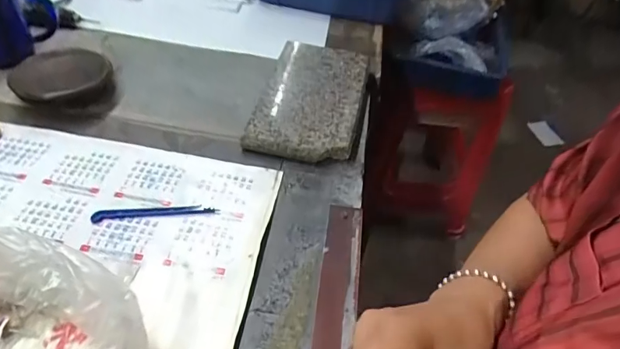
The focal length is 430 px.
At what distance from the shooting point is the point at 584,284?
246 mm

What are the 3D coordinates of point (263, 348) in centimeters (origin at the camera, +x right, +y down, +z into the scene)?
(-4.0, 15.0, 37.3)

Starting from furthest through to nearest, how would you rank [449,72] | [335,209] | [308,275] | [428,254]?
[428,254] > [449,72] > [335,209] > [308,275]

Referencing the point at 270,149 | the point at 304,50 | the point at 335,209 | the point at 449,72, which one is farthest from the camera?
the point at 449,72

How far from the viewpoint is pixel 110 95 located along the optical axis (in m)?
0.57

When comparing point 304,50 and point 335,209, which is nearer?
point 335,209

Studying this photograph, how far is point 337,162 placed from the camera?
0.54m

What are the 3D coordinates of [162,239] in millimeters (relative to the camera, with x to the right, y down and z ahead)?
(-151, 67, 444)

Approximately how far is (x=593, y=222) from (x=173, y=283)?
0.35 m

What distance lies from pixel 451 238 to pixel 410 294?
0.22 metres

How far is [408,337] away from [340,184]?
291mm

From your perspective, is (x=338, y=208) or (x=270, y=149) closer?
(x=338, y=208)

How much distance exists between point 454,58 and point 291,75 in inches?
19.64

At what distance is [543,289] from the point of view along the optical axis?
0.27 meters

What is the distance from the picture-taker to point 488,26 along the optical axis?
3.198 ft

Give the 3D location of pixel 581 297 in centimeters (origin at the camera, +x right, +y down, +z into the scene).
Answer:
(14.9, 6.8, 23.8)

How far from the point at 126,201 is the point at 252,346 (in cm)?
21.9

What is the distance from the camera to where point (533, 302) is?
27.2 cm

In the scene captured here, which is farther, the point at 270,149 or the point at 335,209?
the point at 270,149

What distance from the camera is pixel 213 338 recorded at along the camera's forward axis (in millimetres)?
374

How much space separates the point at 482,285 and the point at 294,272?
180 mm

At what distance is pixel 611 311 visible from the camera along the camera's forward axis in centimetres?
21.2

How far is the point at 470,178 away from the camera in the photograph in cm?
115.5
